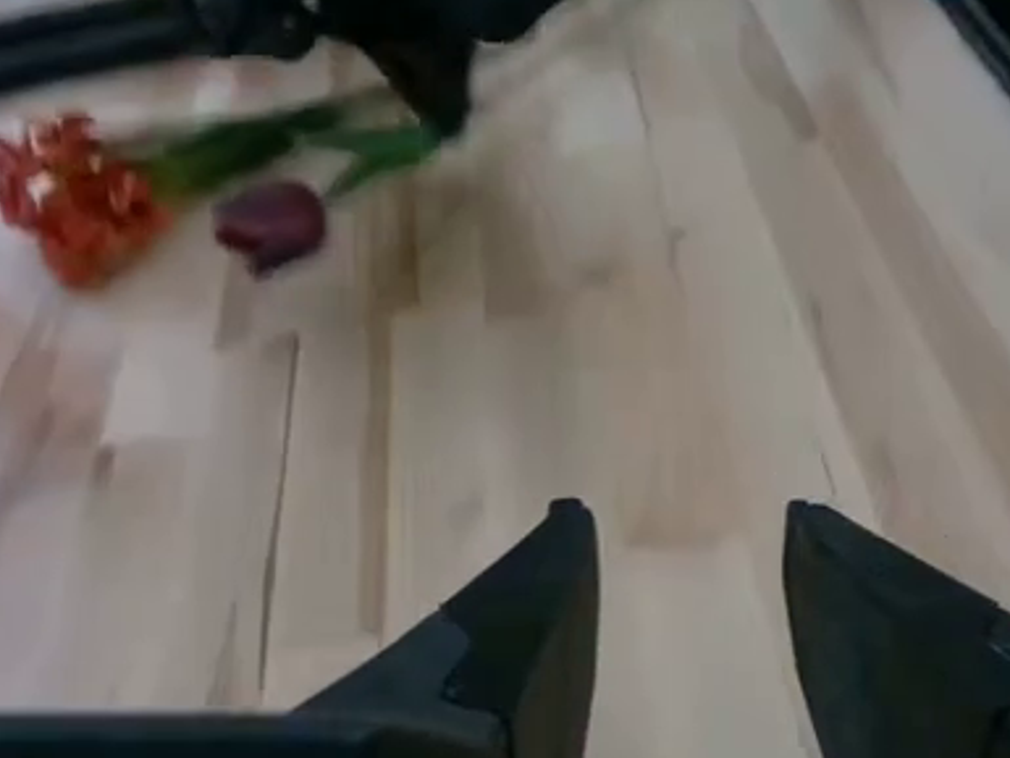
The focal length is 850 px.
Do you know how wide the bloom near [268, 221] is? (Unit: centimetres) 5.3 cm
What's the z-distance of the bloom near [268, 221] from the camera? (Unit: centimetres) 41.8 cm
